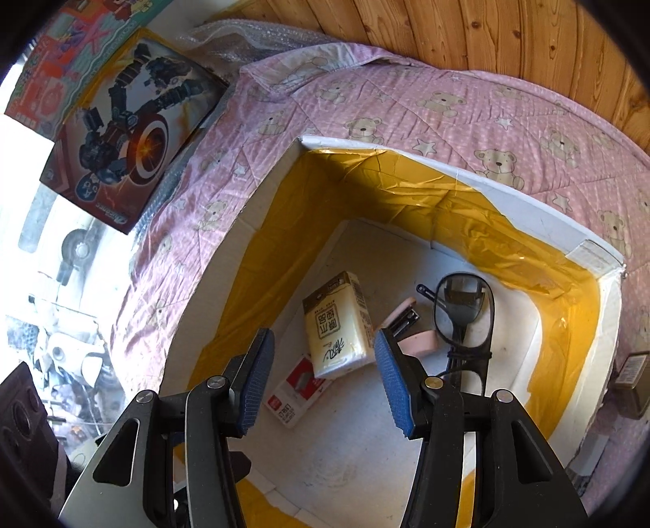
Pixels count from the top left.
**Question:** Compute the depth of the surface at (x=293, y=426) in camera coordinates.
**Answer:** Somewhere near 20.2 centimeters.

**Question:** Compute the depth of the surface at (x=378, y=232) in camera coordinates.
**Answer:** Somewhere near 23.7 centimeters.

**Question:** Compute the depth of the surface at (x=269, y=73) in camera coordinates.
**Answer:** Somewhere near 35.9 centimeters.

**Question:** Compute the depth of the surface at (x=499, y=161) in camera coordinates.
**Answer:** Somewhere near 21.1 centimeters.

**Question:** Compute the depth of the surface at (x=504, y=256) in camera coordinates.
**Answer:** Somewhere near 14.2 centimeters.

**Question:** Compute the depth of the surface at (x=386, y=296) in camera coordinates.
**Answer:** Somewhere near 21.8 centimeters.

